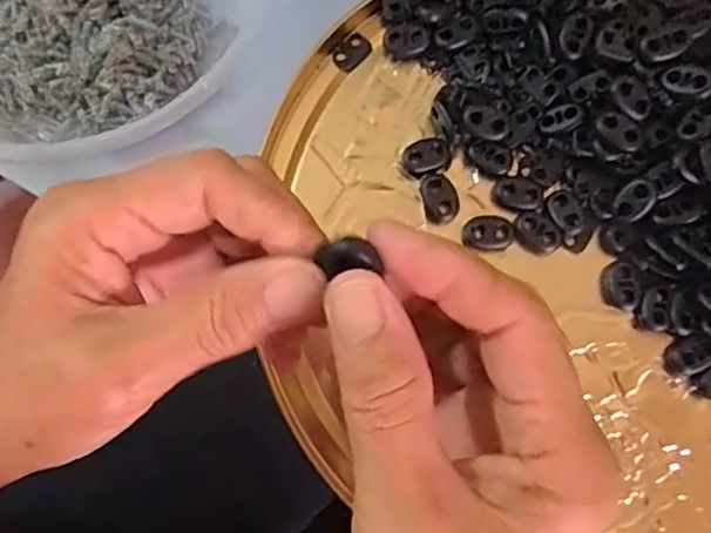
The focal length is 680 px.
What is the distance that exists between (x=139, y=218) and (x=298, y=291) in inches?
1.88

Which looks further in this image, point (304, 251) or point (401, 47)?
point (401, 47)

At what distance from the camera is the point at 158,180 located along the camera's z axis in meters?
0.184

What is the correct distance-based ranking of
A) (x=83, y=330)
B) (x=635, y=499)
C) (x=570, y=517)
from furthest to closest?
(x=635, y=499), (x=83, y=330), (x=570, y=517)

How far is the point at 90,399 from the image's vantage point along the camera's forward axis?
0.594 feet

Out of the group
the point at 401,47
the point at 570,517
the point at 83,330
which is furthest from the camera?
the point at 401,47

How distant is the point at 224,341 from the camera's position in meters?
0.187

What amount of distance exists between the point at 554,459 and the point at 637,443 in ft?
0.489

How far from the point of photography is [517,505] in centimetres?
16.1

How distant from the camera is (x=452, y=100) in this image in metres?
0.310

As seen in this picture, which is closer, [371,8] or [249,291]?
[249,291]

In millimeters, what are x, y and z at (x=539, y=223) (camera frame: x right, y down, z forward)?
(82, -19, 303)

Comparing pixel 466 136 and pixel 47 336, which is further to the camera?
pixel 466 136

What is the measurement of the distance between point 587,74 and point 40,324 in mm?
246

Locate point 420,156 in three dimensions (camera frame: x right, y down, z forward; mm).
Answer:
(30, -50, 308)

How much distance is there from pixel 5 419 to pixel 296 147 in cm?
17.3

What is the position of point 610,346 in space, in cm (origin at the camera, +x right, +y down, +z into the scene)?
(11.3, 3.5, 29.9)

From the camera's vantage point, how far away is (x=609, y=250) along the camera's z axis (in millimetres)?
308

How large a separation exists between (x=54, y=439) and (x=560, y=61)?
25.4cm

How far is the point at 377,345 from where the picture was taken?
171mm

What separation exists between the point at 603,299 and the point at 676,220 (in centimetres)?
4.6

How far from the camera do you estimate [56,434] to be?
0.187 metres

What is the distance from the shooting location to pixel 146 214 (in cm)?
18.4
